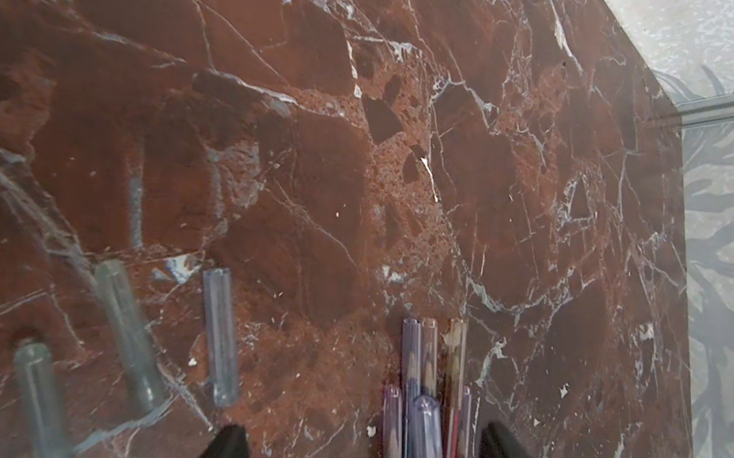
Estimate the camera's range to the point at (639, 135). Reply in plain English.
Close to 56.8 centimeters.
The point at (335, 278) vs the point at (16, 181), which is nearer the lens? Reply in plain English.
the point at (16, 181)
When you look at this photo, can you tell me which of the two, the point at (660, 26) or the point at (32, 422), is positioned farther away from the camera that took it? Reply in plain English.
The point at (660, 26) sits farther back.
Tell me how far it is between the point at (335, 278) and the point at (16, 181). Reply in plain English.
About 12.9 centimeters.
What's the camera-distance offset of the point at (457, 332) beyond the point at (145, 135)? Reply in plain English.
12.0 centimeters, approximately.
